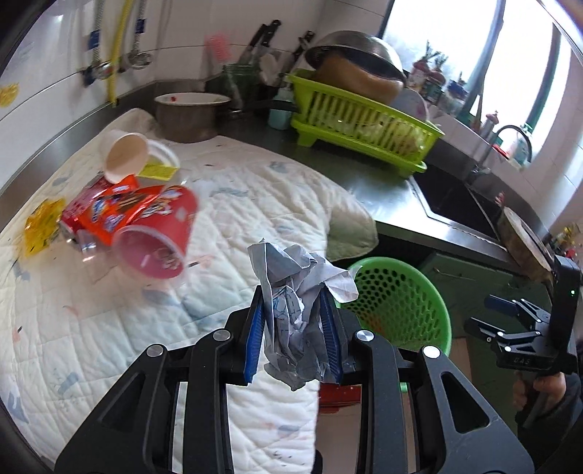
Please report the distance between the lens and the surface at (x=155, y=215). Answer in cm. 19.7 centimeters
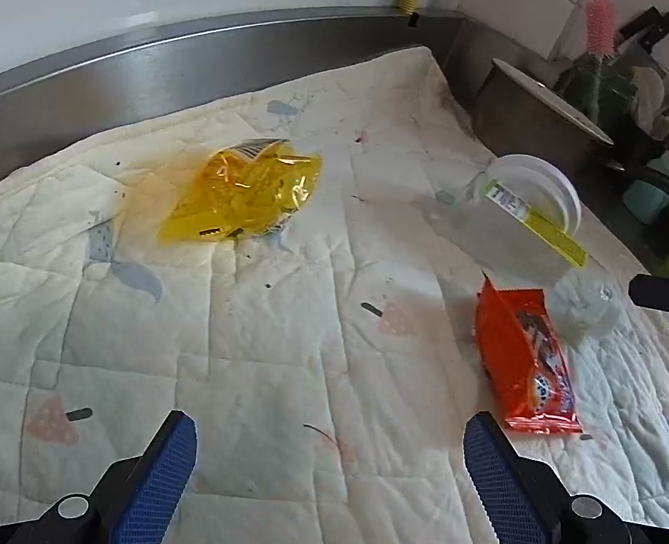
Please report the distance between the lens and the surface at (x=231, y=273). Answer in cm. 26.5 centimeters
